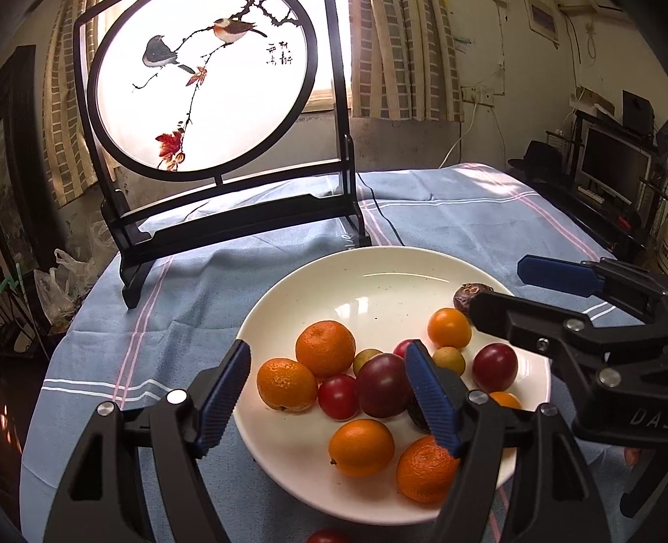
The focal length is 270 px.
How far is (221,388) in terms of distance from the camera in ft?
0.268

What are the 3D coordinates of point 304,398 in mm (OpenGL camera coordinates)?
(-19, -84, -161)

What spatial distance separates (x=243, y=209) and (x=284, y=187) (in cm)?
20.8

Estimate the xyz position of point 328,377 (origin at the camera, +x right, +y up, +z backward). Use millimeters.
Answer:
(-4, -75, -178)

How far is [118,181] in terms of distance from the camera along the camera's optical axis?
2.748 feet

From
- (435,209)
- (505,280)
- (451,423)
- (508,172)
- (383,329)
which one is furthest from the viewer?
(508,172)

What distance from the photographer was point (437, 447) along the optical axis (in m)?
0.116

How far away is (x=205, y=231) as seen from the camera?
341 millimetres

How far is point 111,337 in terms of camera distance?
241 millimetres

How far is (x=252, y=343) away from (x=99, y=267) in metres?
1.078

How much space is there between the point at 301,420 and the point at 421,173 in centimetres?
56.7

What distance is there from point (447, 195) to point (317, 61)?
0.346 metres

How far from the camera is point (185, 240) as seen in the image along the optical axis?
0.339 metres

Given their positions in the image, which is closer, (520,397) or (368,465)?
(368,465)

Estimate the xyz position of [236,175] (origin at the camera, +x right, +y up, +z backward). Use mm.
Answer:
(-383, 385, -954)

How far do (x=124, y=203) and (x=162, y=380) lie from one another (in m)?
0.285

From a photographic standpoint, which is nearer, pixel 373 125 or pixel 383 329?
pixel 383 329

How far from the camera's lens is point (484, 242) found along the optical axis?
34.2cm

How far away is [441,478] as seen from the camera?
10.1 centimetres

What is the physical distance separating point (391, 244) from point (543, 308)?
28.5 centimetres

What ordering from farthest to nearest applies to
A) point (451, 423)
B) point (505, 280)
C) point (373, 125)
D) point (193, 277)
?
point (373, 125) > point (193, 277) > point (505, 280) > point (451, 423)

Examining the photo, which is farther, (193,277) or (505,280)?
(193,277)

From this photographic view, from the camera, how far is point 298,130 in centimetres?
90.6
